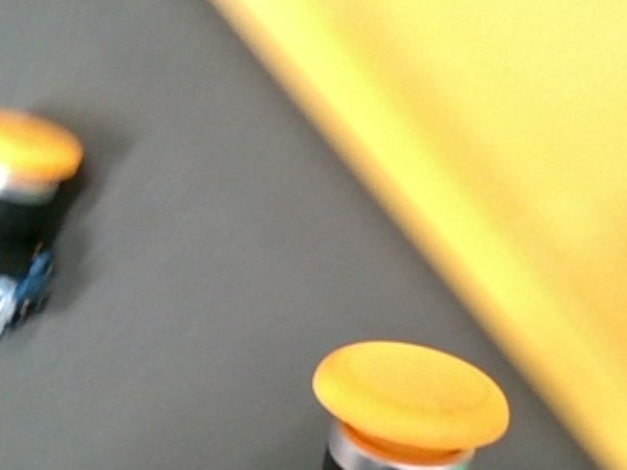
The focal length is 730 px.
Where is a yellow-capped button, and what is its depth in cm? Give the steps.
Pixel: (401, 396)
Opposite edges: (314, 384), (508, 413)
Size in pixels = sqrt((508 - 314)**2 + (413 - 384)**2) = 196 px
Actual size ~ 3.8 cm
Depth = focal length * actual size / size in pixels = 730 * 3.8 / 196 = 14.2 cm
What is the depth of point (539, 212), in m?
0.286
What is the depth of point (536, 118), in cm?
27.6
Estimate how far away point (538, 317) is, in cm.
27.5
